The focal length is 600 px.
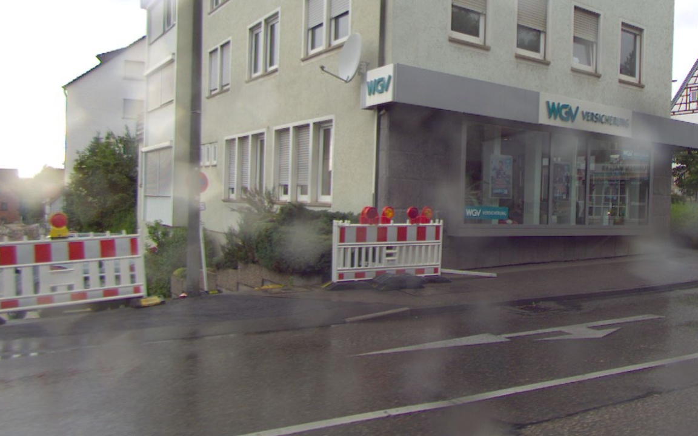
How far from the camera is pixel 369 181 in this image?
10.5 meters

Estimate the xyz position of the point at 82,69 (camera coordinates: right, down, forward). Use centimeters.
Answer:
(-1857, -1010, 4465)

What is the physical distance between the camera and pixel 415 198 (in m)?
10.7

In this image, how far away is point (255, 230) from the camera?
1171 cm

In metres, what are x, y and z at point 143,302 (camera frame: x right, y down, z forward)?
(-2.95, 1.18, 9.21)

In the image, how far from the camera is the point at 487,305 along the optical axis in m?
9.12

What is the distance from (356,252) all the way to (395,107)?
2804 mm

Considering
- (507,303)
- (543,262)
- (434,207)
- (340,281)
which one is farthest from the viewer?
(543,262)

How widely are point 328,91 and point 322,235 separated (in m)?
4.13

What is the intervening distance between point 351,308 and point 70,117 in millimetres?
40527

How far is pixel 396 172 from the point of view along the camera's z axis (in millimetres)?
10395

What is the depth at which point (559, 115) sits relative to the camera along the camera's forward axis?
12641 mm

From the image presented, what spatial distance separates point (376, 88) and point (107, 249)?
16.7ft

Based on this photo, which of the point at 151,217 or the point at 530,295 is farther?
the point at 151,217

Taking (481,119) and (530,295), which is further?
(481,119)

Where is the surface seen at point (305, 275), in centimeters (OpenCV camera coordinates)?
(-74, 98, 1081)

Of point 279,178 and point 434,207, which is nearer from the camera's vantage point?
point 434,207

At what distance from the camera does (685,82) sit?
64.5 metres

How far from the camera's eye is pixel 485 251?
12639mm

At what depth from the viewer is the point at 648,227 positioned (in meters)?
15.6

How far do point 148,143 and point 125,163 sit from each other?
10314 millimetres

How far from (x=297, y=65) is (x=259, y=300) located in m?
7.39

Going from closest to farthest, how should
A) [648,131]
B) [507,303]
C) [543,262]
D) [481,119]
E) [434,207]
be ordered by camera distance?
1. [507,303]
2. [434,207]
3. [481,119]
4. [543,262]
5. [648,131]
